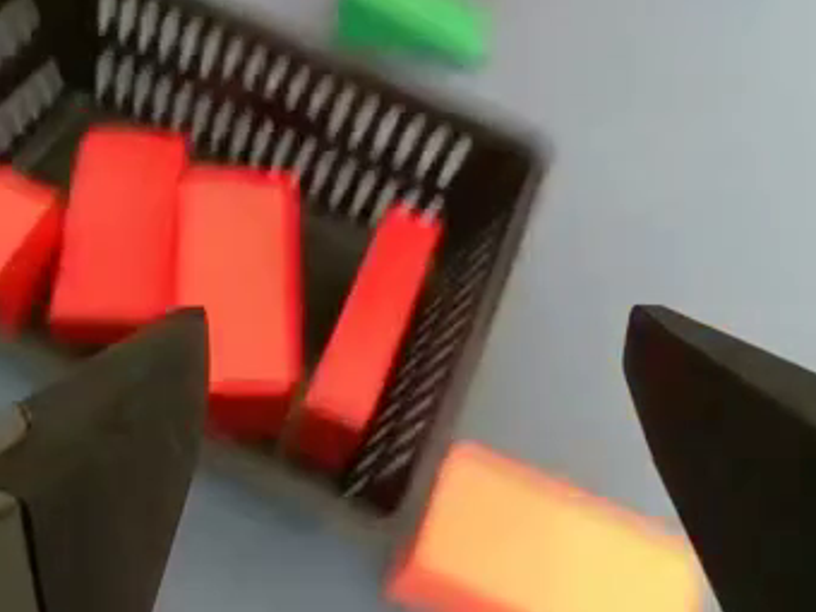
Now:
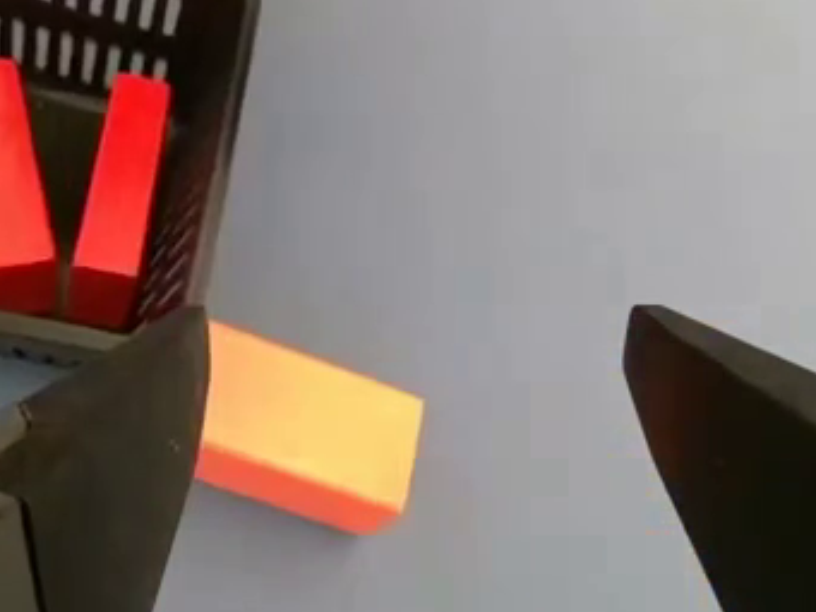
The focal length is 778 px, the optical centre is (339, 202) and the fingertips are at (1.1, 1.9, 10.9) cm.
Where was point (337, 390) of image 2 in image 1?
[599, 539]
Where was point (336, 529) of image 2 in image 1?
out of view
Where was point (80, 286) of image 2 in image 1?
[309, 418]
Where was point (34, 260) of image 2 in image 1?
[271, 383]
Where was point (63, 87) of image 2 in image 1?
[333, 213]
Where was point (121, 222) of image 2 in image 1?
[364, 357]
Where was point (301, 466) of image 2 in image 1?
out of view
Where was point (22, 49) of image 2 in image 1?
[305, 168]
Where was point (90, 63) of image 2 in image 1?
[365, 192]
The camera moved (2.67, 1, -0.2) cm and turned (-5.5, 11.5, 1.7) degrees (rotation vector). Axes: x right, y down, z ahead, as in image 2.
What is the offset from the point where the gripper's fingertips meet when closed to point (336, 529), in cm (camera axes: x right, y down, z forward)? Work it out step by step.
In image 1: out of view, so can't triangulate
Depth ≈ 19.3 cm
Right of the camera = (x − centre x) × depth ÷ focal length = (336 − 339) × 19.3 ÷ 778 = -0.1 cm
Down from the camera = (y − centre y) × depth ÷ focal length = (529 − 202) × 19.3 ÷ 778 = 8.1 cm
Offset = (right, down, depth) − fingertips = (-0.1, 8.1, 19.3) − (1.1, 1.9, 10.9) = (-1.2, 6.2, 8.4) cm
Would the fingertips close on that exact spot? no
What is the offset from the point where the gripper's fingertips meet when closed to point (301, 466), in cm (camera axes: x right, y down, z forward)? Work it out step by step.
In image 1: out of view, so can't triangulate
Depth ≈ 17.0 cm
Right of the camera = (x − centre x) × depth ÷ focal length = (301 − 339) × 17.0 ÷ 778 = -0.8 cm
Down from the camera = (y − centre y) × depth ÷ focal length = (466 − 202) × 17.0 ÷ 778 = 5.8 cm
Offset = (right, down, depth) − fingertips = (-0.8, 5.8, 17.0) − (1.1, 1.9, 10.9) = (-1.9, 3.9, 6.1) cm
Would the fingertips close on that exact spot? no
